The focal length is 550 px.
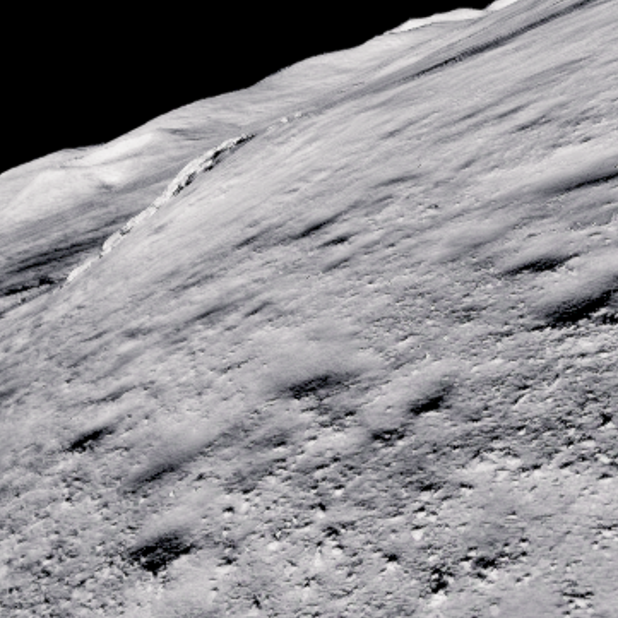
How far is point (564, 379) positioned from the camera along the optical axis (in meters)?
3.69

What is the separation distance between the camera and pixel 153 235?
59.3ft

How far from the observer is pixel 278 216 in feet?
39.5

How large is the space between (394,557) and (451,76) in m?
13.9

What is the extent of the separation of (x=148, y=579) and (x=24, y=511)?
2855mm

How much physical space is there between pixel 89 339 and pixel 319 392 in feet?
26.9

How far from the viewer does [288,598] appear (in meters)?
3.16

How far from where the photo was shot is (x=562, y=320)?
426 cm

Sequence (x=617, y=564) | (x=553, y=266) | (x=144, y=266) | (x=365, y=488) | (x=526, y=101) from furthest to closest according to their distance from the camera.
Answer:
(x=144, y=266) → (x=526, y=101) → (x=553, y=266) → (x=365, y=488) → (x=617, y=564)

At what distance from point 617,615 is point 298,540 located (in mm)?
1831

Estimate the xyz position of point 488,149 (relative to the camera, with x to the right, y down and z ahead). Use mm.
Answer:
(2906, -2592, 8962)

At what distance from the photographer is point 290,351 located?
6.07 metres

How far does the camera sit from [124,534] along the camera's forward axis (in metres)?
4.57

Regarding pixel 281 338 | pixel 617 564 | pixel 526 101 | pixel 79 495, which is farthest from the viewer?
pixel 526 101

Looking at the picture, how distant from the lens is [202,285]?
10521 mm

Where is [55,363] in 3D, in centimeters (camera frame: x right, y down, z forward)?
(-539, 116, 1150)

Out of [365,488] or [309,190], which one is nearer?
[365,488]

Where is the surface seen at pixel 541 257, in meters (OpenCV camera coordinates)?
(2.23, -0.50, 5.32)

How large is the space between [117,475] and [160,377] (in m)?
2.04

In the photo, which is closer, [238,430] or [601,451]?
[601,451]

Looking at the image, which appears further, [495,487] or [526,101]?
[526,101]

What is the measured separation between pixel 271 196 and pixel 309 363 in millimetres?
8626

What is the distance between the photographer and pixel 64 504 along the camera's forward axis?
5.63m
